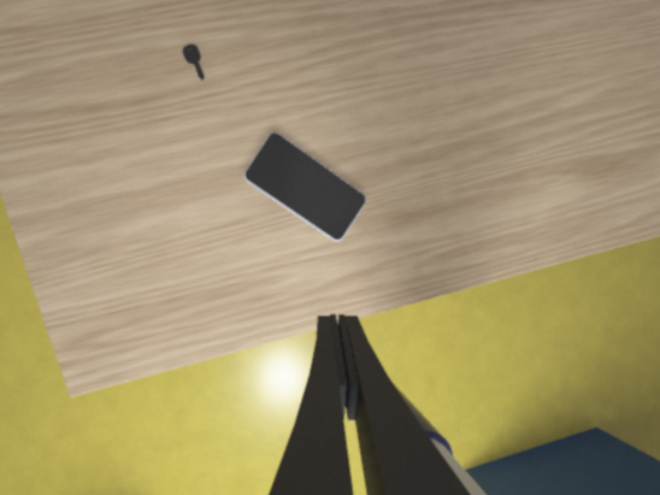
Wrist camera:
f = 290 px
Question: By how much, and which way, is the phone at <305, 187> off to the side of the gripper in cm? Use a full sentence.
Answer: The left/right gap between the gripper fingers and the phone at <305, 187> measures 1.5 cm left.

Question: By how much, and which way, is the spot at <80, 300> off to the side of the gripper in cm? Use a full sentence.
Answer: The left/right gap between the gripper fingers and the spot at <80, 300> measures 29.4 cm left.

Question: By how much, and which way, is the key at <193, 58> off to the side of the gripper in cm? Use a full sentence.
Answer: The left/right gap between the gripper fingers and the key at <193, 58> measures 15.2 cm left.

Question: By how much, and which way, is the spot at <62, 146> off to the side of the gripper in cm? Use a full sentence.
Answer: The left/right gap between the gripper fingers and the spot at <62, 146> measures 30.6 cm left.

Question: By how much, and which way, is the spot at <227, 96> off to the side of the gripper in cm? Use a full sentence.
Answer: The left/right gap between the gripper fingers and the spot at <227, 96> measures 11.3 cm left.

